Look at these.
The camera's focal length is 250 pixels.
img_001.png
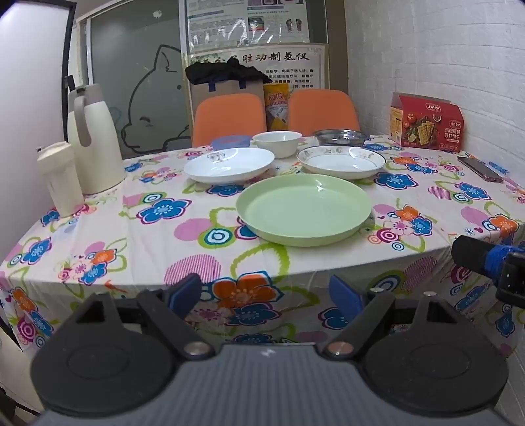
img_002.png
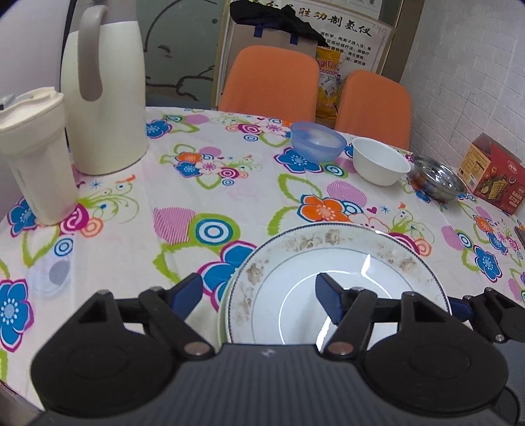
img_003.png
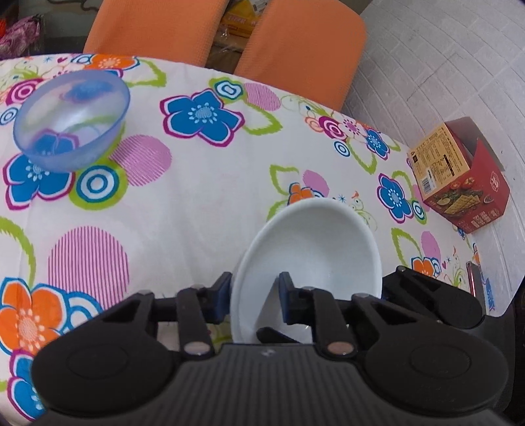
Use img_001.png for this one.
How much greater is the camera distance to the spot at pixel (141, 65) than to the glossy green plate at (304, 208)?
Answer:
The spot at pixel (141, 65) is 0.956 m farther back.
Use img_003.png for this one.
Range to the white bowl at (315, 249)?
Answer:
It's 0.153 m away.
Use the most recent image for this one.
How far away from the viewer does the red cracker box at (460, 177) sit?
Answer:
Depth: 0.306 m.
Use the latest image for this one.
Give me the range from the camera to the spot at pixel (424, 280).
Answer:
The spot at pixel (424, 280) sits about 0.162 m away.
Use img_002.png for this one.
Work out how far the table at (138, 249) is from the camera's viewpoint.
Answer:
I'd say 0.217 m.
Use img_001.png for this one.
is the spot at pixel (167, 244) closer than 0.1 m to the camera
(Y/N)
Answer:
N
